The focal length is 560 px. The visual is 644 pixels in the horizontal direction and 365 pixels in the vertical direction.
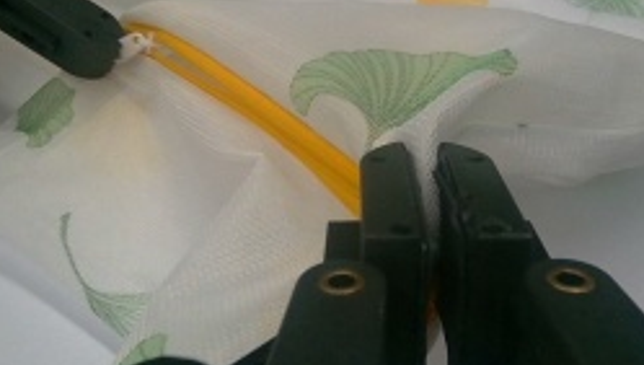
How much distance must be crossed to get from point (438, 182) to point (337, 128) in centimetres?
6.8

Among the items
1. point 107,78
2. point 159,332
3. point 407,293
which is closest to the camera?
point 407,293

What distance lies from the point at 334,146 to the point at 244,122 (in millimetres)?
42

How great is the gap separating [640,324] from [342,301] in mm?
34

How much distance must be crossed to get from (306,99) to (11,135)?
5.87 inches

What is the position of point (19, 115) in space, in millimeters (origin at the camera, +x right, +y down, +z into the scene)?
(-133, -30, 261)

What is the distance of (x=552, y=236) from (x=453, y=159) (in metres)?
0.12

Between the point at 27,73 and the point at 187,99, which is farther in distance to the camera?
the point at 27,73

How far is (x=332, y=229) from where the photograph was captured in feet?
0.31

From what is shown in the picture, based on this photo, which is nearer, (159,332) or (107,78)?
(159,332)

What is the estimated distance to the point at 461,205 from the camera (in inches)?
3.35

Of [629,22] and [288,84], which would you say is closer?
[288,84]

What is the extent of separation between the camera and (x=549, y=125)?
17.7 centimetres

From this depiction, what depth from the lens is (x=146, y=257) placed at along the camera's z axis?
20.4 cm

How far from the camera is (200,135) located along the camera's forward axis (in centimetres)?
20.5

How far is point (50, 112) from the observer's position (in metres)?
0.25

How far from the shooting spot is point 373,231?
0.08 metres

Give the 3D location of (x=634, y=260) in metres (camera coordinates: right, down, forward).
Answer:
(0.111, 0.028, 0.191)

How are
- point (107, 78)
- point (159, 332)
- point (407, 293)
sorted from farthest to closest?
1. point (107, 78)
2. point (159, 332)
3. point (407, 293)

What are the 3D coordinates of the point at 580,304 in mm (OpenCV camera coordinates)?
(30, 14, 64)

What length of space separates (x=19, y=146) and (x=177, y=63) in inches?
3.31

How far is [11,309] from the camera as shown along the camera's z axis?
0.675 ft

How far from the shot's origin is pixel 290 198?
0.18 m
